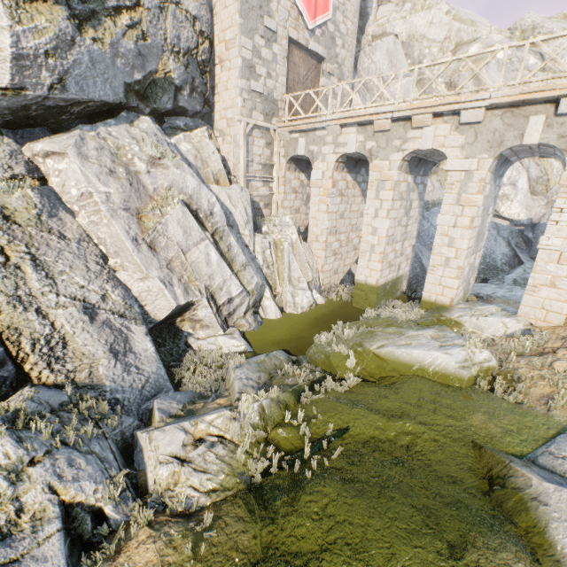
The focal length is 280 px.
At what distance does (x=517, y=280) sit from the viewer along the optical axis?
15758 mm

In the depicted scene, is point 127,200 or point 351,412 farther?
point 127,200

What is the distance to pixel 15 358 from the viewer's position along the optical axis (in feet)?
20.0

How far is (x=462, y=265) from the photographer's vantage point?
33.8 ft

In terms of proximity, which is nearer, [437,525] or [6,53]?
[437,525]

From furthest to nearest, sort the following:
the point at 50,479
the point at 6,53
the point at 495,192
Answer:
the point at 495,192 → the point at 6,53 → the point at 50,479

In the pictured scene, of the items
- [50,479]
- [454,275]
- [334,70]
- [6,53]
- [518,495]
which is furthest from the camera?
[334,70]

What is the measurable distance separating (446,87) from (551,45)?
8.23 m

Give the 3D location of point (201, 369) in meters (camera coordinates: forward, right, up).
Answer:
(8.80, -2.55, -2.68)

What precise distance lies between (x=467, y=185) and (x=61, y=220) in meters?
12.7

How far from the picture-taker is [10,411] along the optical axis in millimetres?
5066

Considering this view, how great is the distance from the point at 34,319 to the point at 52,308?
42 centimetres

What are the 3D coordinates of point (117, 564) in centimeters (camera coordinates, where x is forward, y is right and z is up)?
(409, -240, -406)

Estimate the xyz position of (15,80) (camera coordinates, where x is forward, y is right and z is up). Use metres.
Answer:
(6.88, -6.50, 4.93)

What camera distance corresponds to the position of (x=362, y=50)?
20.7 m

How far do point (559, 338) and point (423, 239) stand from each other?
11.5m

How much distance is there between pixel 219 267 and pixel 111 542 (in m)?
7.44

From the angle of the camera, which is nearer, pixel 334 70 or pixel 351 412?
pixel 351 412

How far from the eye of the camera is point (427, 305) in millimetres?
11398

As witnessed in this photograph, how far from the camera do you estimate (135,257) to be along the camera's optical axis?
843cm

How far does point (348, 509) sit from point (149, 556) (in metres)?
2.97

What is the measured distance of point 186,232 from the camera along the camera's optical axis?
375 inches

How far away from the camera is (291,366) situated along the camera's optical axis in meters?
8.73
